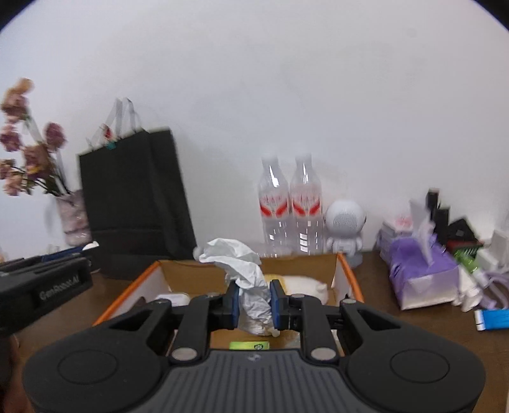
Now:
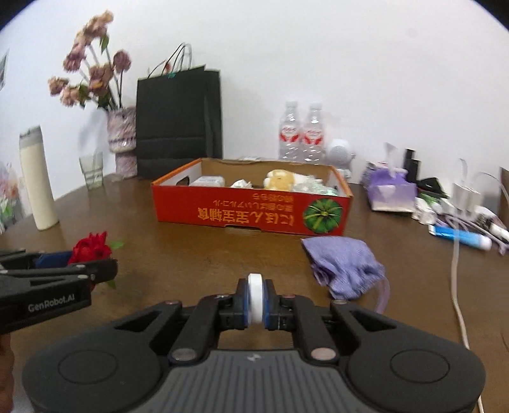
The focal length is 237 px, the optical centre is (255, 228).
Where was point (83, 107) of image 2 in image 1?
[31, 194]
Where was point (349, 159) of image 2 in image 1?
[359, 228]
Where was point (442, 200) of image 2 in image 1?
[479, 255]
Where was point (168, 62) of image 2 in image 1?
[107, 127]
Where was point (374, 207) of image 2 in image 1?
[404, 306]
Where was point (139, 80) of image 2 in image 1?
[80, 155]
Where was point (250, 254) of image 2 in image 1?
out of view
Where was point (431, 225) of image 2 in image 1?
[476, 309]
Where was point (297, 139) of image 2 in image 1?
[286, 210]
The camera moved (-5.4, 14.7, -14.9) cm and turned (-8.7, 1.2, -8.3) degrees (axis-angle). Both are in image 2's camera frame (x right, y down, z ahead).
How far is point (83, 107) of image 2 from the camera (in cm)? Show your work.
In image 1: (31, 194)
Lens distortion: too large to triangulate
Depth by eye: about 54.9 cm
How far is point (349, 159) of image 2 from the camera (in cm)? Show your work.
In image 1: (359, 228)
Lens distortion: too large to triangulate
Depth by eye: about 57.8 cm
